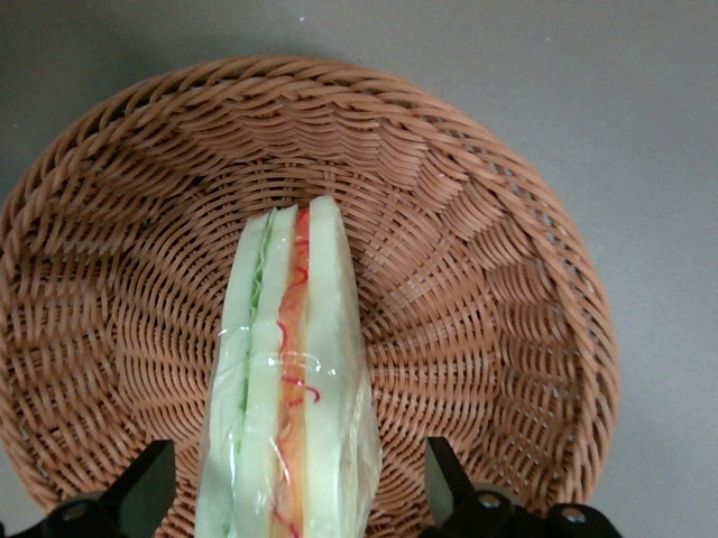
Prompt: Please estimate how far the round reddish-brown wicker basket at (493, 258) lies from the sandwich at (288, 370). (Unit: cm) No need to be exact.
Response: around 11 cm

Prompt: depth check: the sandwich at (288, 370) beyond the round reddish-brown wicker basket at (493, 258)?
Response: no

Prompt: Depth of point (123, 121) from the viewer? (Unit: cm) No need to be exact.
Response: around 17 cm

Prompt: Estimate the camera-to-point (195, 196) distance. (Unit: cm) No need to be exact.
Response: around 22 cm

